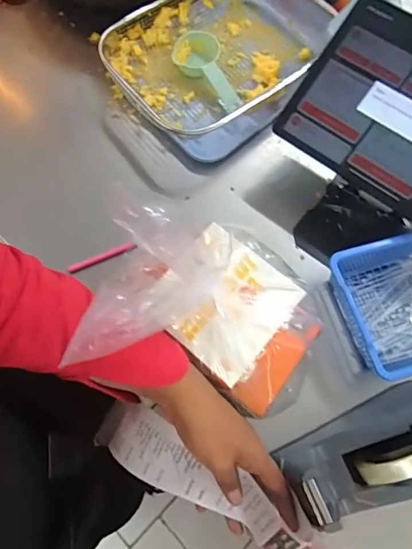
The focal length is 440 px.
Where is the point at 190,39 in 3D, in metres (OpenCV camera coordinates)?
(-0.023, -0.322, 0.568)

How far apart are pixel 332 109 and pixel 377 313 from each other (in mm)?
228

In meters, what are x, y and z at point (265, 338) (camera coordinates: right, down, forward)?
(0.048, 0.052, 0.392)

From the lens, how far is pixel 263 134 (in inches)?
22.22

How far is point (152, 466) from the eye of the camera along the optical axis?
404mm

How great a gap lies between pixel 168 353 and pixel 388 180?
295 millimetres

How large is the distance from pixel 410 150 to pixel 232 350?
277mm

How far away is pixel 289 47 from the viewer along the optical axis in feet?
2.02

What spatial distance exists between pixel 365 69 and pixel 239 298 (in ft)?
0.92

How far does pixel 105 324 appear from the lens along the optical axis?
0.26 m

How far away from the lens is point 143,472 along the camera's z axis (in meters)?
0.40

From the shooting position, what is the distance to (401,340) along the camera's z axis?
0.50m

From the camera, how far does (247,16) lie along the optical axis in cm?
62.1

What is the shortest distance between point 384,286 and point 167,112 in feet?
1.12

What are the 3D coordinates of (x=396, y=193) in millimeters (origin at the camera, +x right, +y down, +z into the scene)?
(195, -88, 473)

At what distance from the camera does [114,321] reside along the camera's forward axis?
0.26m

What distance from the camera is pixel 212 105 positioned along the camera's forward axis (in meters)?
0.57

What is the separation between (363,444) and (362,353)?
111 millimetres
